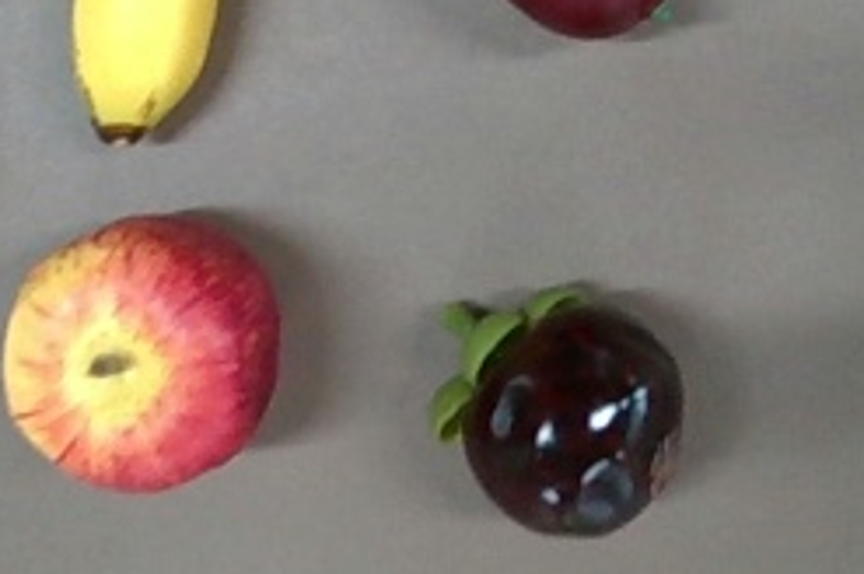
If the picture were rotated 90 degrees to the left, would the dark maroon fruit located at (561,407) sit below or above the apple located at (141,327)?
Above

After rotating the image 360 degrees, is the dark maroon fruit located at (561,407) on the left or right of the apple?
Right

